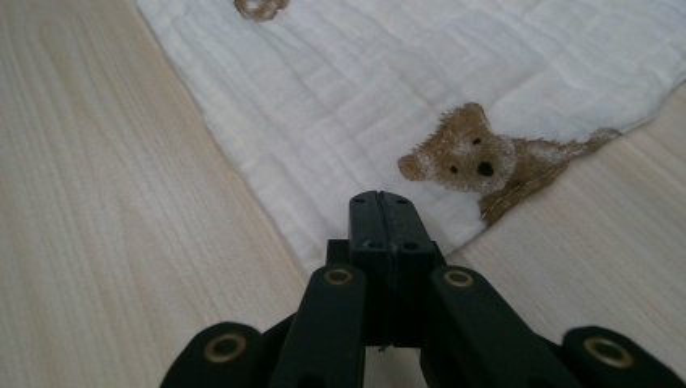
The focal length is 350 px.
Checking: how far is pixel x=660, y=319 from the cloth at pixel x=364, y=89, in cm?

11.5 cm

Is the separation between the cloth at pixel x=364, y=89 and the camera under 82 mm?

No

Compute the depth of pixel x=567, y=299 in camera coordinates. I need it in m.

0.102 m

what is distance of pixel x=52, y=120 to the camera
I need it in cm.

14.3 cm

